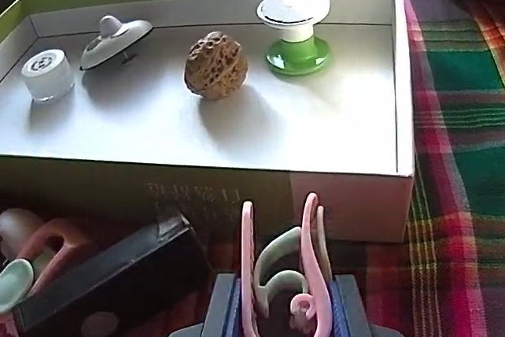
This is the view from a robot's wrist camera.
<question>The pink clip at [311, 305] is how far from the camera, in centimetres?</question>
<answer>11.4 cm</answer>
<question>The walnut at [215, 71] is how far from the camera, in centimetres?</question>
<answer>21.4 cm</answer>
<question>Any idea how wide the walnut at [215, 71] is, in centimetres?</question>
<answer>2.9 cm</answer>
